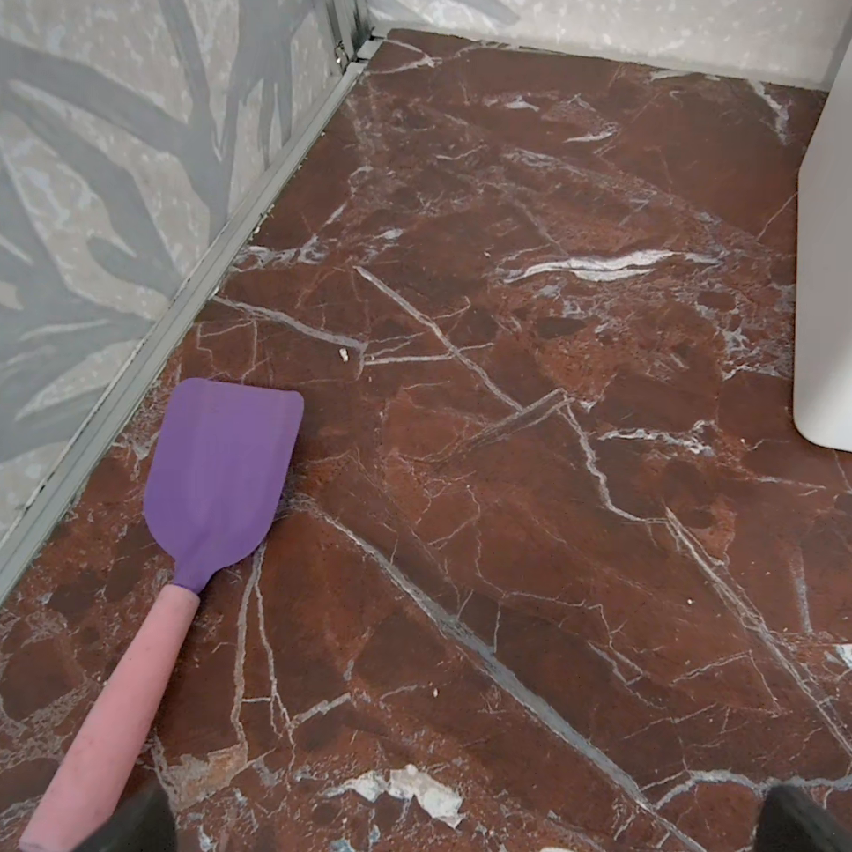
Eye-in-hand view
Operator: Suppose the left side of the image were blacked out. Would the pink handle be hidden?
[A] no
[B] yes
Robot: B
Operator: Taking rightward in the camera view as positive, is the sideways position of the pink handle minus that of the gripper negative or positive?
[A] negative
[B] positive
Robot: A
